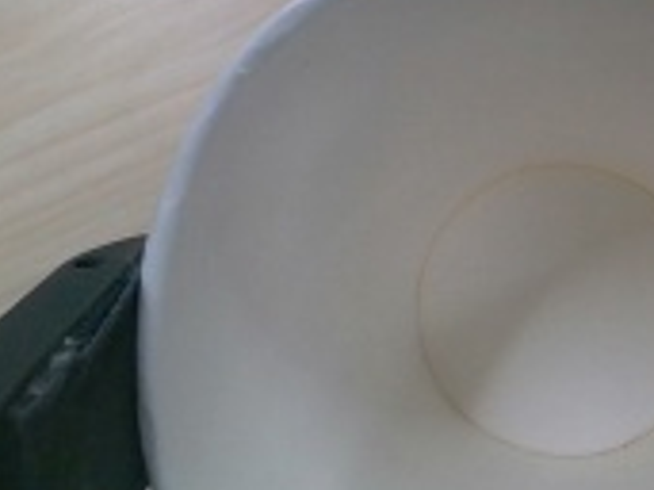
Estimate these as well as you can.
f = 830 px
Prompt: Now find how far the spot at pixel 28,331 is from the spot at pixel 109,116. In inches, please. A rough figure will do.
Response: 7 inches.

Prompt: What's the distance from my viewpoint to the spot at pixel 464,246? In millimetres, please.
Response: 106 millimetres.

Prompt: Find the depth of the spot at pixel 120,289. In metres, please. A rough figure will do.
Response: 0.08 metres.

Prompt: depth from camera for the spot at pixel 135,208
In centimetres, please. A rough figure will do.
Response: 23 centimetres.

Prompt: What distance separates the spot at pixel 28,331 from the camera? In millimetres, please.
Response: 76 millimetres.

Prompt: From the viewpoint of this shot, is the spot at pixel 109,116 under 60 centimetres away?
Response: Yes.

